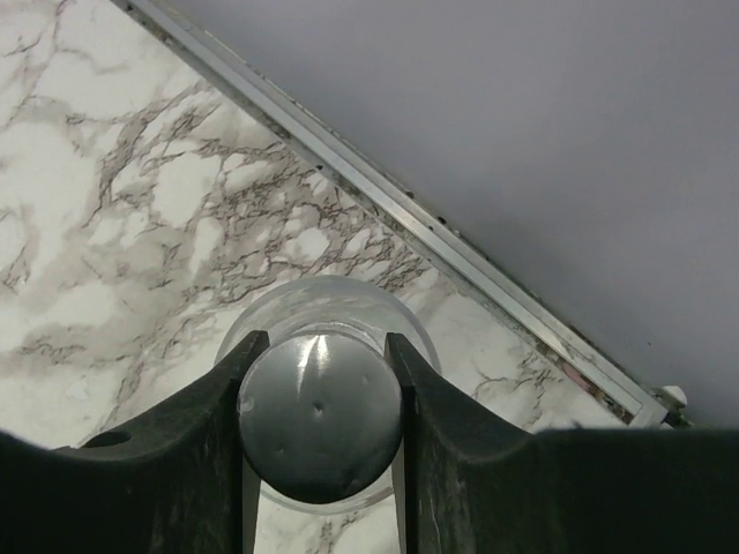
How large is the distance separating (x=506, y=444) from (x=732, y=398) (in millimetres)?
332

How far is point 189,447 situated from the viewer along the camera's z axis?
7.0cm

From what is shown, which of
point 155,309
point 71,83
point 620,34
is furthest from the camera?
point 71,83

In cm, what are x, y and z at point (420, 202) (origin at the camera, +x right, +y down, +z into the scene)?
(3.8, -5.5, 37.6)

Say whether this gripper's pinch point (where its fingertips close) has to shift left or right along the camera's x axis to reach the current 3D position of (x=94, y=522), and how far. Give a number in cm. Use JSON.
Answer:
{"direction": "left", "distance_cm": 1.6}

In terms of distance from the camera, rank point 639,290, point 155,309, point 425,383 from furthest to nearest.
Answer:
point 155,309
point 639,290
point 425,383

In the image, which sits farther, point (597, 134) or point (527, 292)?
point (527, 292)

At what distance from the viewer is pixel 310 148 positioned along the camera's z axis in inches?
14.40

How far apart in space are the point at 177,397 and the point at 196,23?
37.4 centimetres

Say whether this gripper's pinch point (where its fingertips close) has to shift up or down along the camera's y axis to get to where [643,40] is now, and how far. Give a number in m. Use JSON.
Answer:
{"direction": "up", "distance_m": 0.103}

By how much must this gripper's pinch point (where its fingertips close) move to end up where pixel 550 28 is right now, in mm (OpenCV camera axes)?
(83, -118, 51)

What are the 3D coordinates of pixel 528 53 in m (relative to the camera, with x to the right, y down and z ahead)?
(0.068, -0.095, 0.216)

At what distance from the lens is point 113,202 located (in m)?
0.335

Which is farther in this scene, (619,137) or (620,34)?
(619,137)

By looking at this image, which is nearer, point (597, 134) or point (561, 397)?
point (597, 134)

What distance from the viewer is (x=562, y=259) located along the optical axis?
0.324 metres

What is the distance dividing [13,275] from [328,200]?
216 mm

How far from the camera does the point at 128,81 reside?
0.354 metres

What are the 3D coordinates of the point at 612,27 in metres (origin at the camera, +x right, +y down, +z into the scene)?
(0.087, -0.090, 0.183)

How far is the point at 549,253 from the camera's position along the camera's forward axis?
1.076ft

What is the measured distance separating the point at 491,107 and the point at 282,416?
0.212m

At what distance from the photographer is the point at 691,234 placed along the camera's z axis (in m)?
0.237

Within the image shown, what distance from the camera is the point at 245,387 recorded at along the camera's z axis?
0.317 feet

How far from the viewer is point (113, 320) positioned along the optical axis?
320mm

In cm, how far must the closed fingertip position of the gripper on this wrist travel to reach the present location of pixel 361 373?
5.0

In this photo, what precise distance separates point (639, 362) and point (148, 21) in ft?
1.444

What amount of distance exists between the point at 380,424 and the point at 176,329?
0.847 ft
